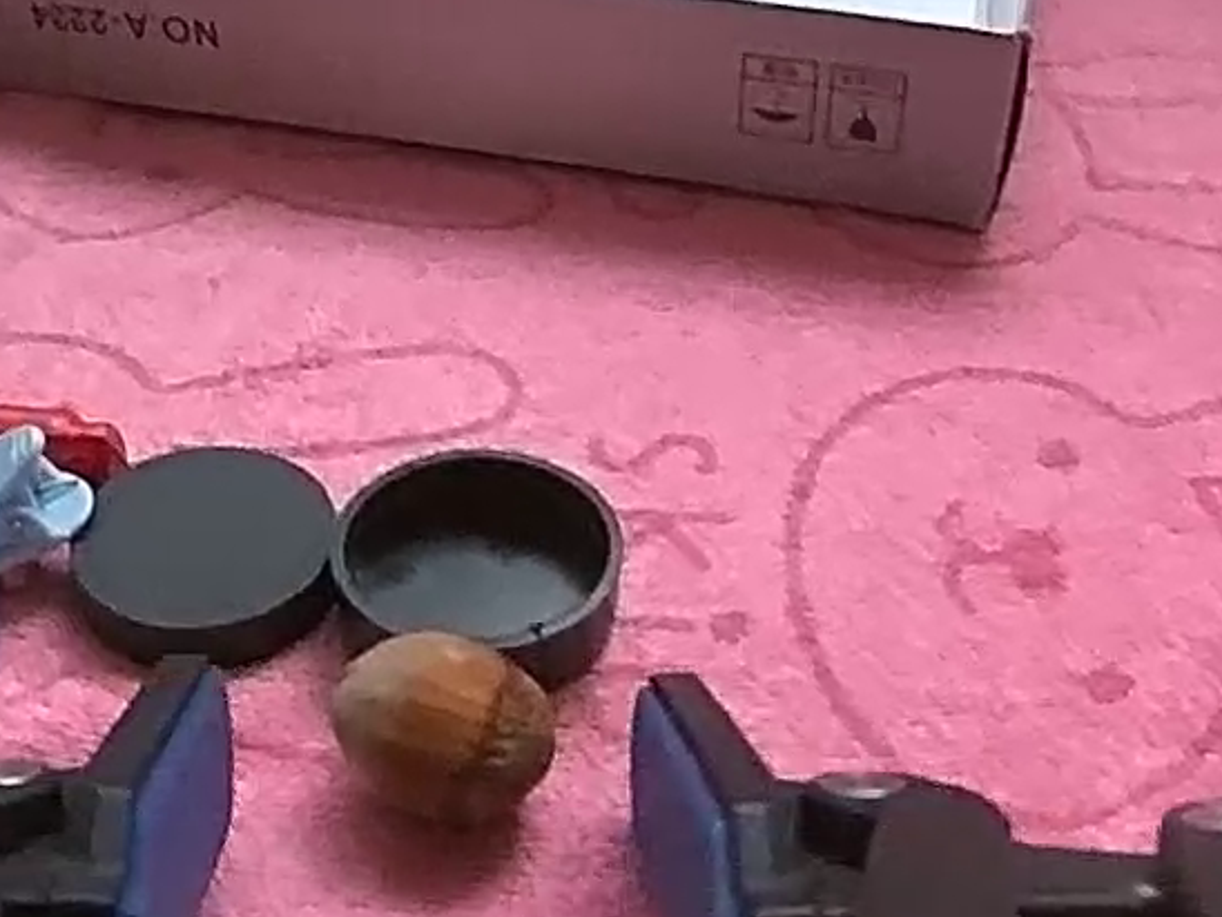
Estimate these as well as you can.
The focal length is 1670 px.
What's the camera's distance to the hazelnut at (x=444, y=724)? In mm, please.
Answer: The depth is 164 millimeters.
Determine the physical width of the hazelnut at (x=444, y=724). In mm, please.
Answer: Best guess: 23 millimeters.
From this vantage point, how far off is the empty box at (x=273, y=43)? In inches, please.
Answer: 11 inches.
